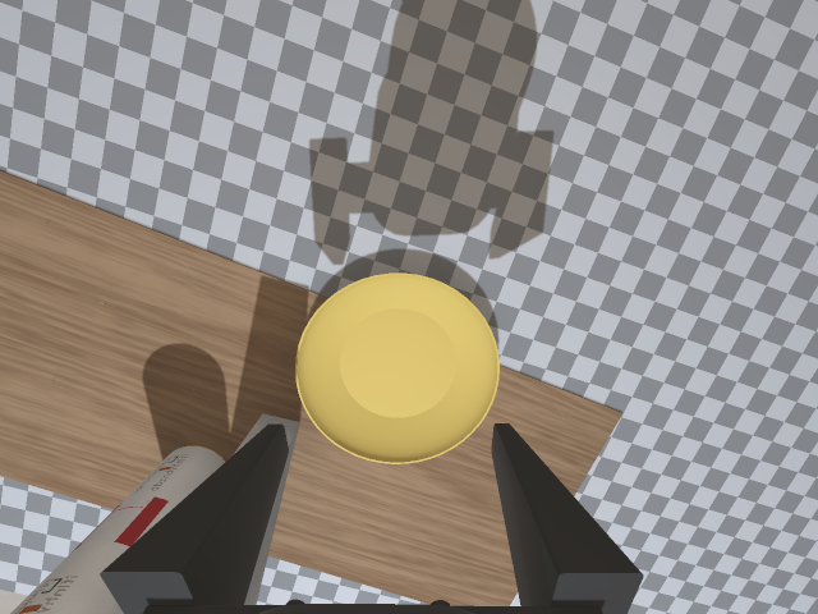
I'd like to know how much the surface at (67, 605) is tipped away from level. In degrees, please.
90

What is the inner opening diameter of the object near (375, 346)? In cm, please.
14

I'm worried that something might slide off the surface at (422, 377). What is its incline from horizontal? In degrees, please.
0

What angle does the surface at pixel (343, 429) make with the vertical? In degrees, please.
56

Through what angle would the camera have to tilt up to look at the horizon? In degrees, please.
77

